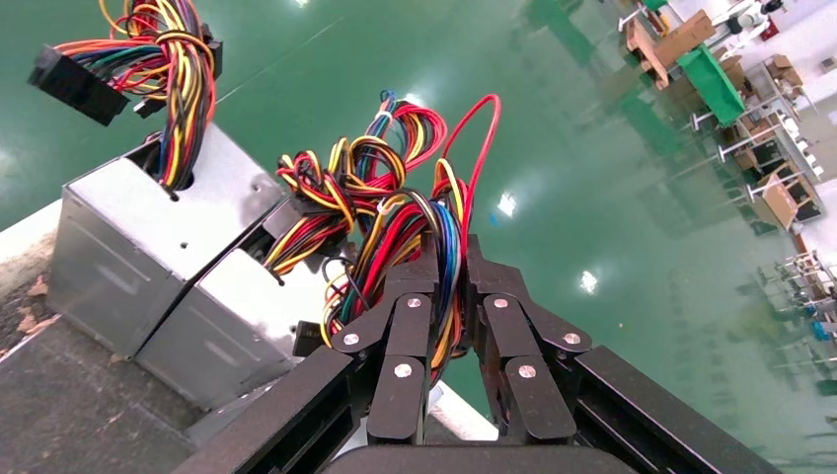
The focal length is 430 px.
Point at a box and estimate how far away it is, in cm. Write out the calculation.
Position in the image: (140, 241)
Opposite edges: (88, 173), (198, 277)
Apparent span = √((198 − 88)² + (277 − 173)²) = 151 px
Actual span ≈ 6.3 cm
Distance from the camera = focal length × actual span / apparent span = 430 × 6.3 / 151 = 17.9 cm
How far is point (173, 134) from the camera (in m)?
0.20
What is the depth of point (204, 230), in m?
0.21
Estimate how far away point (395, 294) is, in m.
0.12
